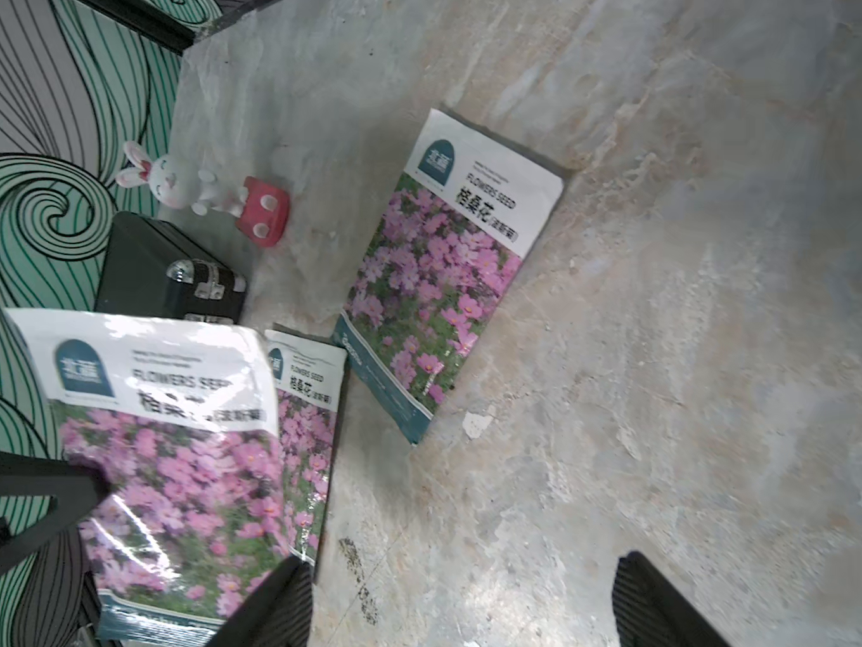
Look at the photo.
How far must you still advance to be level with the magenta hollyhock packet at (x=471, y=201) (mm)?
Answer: 203 mm
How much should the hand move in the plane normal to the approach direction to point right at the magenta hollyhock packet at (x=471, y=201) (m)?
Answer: right 0.010 m / up 0.039 m
